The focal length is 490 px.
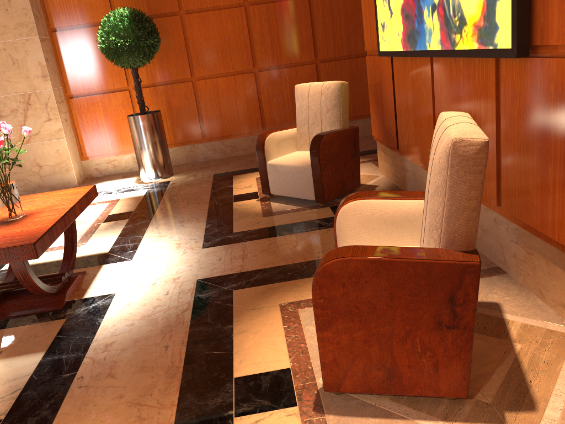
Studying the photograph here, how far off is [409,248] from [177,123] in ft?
16.8

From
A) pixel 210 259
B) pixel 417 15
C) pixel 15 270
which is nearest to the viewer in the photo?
pixel 15 270

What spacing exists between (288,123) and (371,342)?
497 centimetres

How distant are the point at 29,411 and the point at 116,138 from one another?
4699mm

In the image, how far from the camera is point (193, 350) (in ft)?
7.55

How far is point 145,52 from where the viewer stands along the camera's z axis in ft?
17.7

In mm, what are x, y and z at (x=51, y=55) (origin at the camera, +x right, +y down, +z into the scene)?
(-2796, -1657, 5920)

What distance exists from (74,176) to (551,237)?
18.0ft

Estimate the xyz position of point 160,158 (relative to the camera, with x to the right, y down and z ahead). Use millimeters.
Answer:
(-1426, -401, 5730)

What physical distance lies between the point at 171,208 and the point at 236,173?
3.93 ft

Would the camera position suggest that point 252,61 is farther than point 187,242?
Yes

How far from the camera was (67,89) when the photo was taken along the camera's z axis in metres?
6.10

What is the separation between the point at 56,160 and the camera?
6.00 meters

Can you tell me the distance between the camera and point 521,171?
7.38 feet

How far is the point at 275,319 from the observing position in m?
2.47

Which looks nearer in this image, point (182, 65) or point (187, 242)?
point (187, 242)

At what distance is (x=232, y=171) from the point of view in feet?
18.8

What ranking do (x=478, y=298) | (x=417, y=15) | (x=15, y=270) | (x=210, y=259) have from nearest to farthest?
(x=478, y=298), (x=15, y=270), (x=417, y=15), (x=210, y=259)

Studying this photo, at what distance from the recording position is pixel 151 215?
4.47m

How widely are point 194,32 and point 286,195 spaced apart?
9.57 feet

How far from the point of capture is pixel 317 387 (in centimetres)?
194

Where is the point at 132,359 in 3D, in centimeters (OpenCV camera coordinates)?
(-71, 79, 230)

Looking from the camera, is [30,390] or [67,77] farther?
[67,77]
